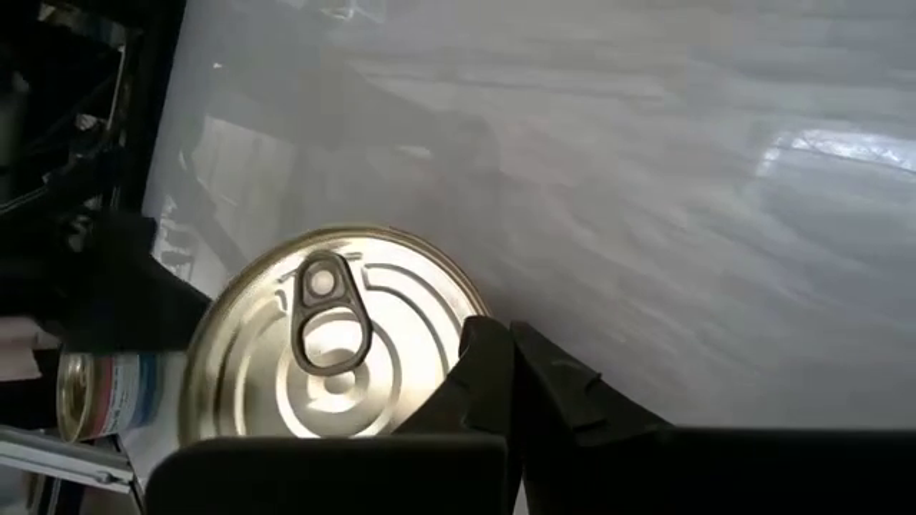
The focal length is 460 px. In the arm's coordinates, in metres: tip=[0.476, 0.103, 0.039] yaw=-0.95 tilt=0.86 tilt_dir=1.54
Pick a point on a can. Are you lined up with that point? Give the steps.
Can: at (109, 385)
Where the gripper would land if lowered vertically: (583, 331)
Gap right in the image ≈ -0.331 m
Gap up in the image ≈ -0.046 m
Image right, in the arm's axes = (cos(yaw), sin(yaw)) = (cos(-0.95), sin(-0.95)) = (0.582, -0.813)
Image up, in the arm's axes = (-sin(yaw), cos(yaw)) = (0.813, 0.582)
Move = gap right × image right + gap up × image up = -0.331 × (0.582, -0.813) + (-0.046) × (0.813, 0.582) = (-0.230, 0.242) m
New position = tip + move = (0.476, 0.103) + (-0.230, 0.242) = (0.246, 0.345) m
Distance to move = √((-0.230)² + 0.242²) = 0.334 m
Lined up (within 0.02 m)? 0.334 ≥ 0.02, so no
